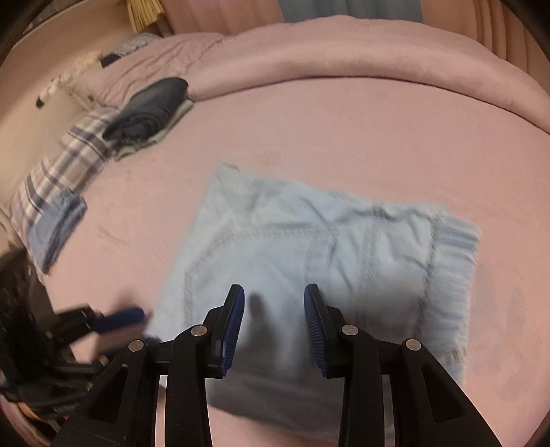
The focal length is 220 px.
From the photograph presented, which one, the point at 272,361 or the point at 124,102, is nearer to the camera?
the point at 272,361

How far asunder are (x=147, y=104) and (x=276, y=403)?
24.27 inches

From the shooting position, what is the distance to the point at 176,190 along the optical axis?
289mm

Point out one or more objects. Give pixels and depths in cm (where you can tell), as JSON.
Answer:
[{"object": "pants", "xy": [329, 239]}, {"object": "rolled pink duvet", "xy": [347, 57], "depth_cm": 33.8}, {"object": "plaid cloth", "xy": [60, 176]}]

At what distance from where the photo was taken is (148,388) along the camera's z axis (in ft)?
0.143

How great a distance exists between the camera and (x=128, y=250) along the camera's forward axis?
0.801ft

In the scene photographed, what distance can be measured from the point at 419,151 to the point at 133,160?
59.3 centimetres

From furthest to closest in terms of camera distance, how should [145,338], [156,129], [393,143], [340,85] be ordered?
[156,129], [340,85], [393,143], [145,338]

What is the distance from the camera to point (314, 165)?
0.770 ft

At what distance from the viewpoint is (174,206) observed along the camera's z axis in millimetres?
265

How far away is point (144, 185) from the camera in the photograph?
0.340 metres

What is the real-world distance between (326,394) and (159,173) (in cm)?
39.3

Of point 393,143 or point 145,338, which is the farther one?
point 393,143

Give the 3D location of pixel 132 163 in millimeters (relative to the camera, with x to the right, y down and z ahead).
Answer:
(-355, -152, 439)

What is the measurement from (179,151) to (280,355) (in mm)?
391

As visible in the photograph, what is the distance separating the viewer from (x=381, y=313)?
10.3cm

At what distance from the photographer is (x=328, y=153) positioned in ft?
0.790

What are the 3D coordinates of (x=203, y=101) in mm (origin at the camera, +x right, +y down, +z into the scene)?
(-204, -354, 528)
